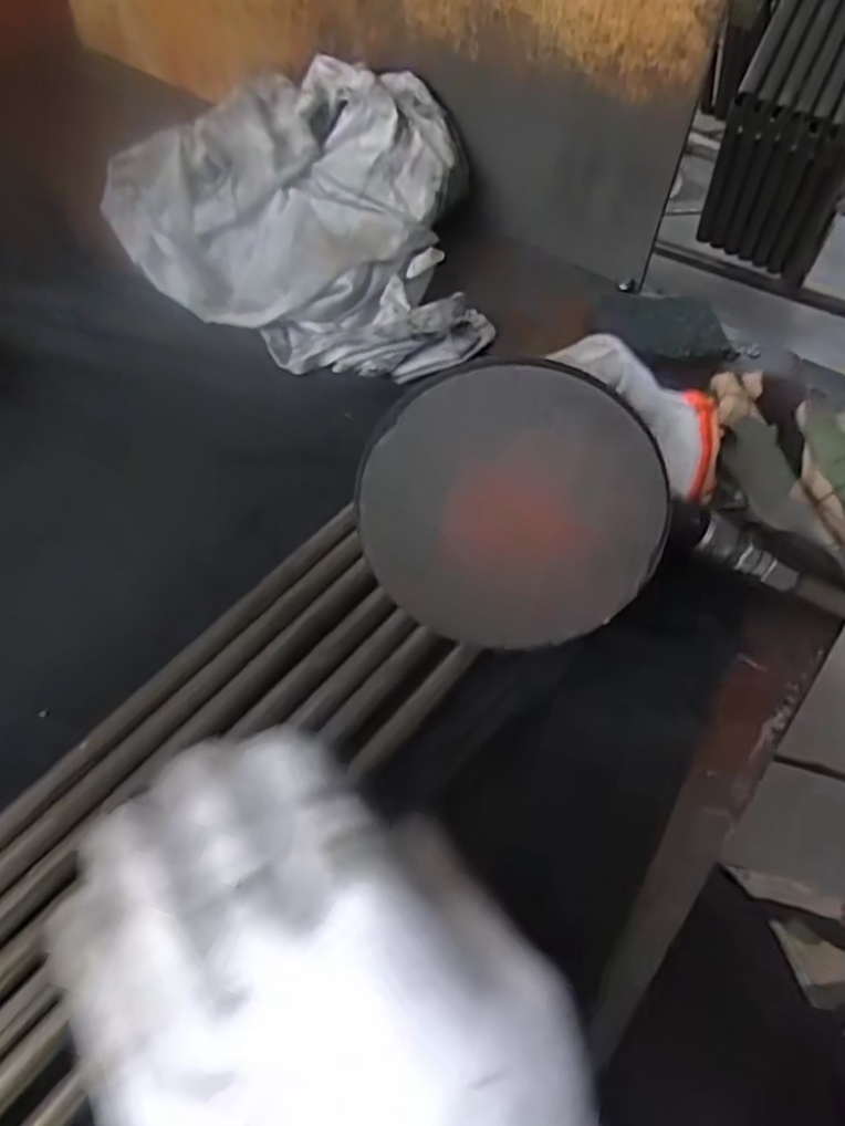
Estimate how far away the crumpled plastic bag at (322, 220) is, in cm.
52.0
